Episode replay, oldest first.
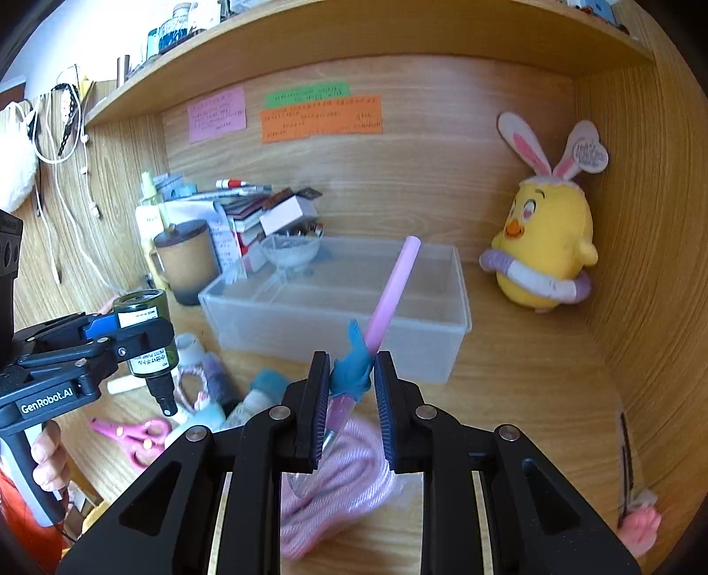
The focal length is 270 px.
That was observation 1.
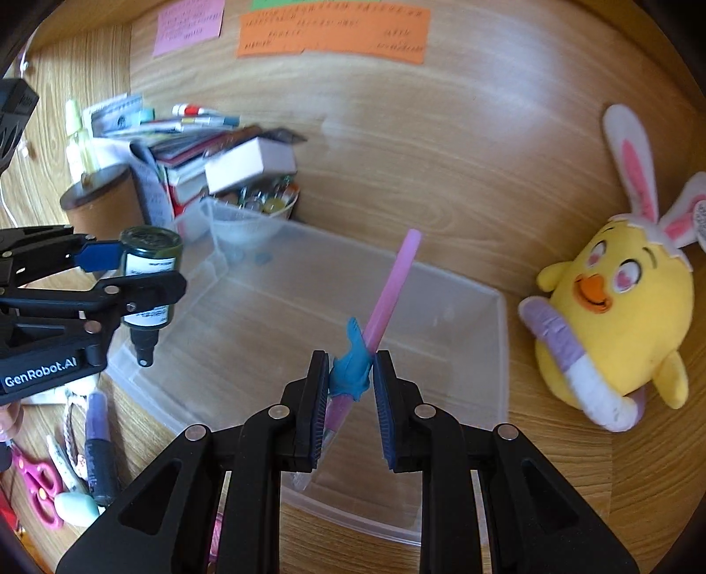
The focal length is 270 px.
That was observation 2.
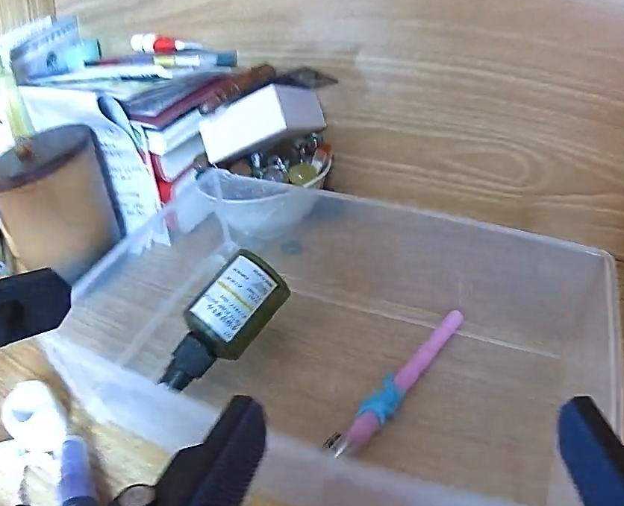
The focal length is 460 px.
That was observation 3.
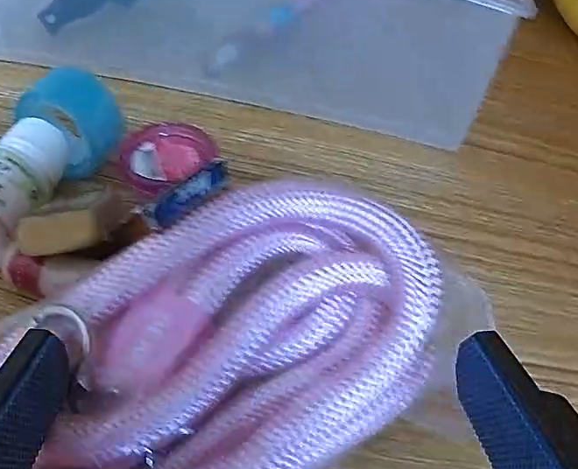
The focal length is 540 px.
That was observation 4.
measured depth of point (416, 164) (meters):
0.22
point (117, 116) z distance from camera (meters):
0.18
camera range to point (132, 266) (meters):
0.13
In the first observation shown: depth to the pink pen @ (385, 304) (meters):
0.13
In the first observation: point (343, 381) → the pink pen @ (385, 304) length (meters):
0.04
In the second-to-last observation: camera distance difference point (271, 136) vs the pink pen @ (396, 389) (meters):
0.08
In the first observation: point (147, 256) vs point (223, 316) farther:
point (147, 256)
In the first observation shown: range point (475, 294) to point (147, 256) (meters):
0.53
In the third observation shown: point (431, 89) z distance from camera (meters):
0.32
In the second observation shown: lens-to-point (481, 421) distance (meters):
0.12
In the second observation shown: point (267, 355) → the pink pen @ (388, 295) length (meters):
0.12
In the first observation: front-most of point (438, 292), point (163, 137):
point (438, 292)
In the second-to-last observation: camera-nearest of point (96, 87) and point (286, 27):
point (96, 87)
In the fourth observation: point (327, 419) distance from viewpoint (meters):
0.11
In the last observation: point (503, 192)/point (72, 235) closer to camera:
point (72, 235)
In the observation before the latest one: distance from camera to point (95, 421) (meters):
0.24
